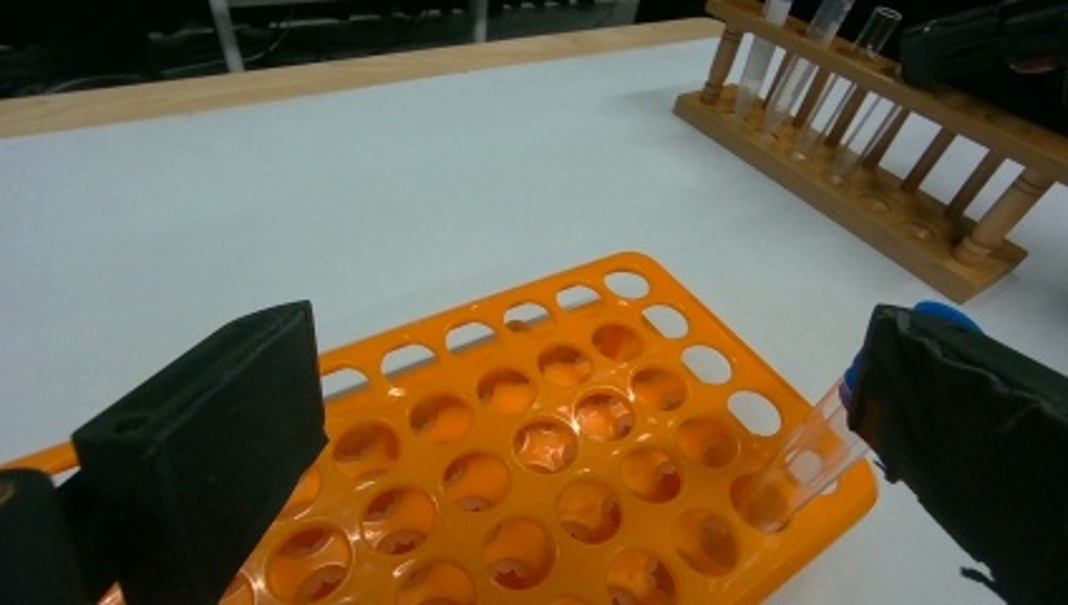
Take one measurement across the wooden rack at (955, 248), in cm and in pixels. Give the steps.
Physical size ≈ 21.6 cm
Edge pixels: (706, 85), (1017, 222)
Apparent size = √((1017 - 706)² + (222 - 85)²) = 340 px
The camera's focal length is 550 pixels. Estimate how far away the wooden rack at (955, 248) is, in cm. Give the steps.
Distance from the camera = focal length × physical size / apparent size = 550 × 21.6 / 340 = 34.9 cm
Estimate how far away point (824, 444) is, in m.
0.132
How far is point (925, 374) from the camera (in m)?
0.072
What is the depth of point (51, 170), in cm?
29.9
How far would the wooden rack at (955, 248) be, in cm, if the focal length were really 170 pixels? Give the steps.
Distance from the camera = focal length × physical size / apparent size = 170 × 21.6 / 340 = 10.8 cm
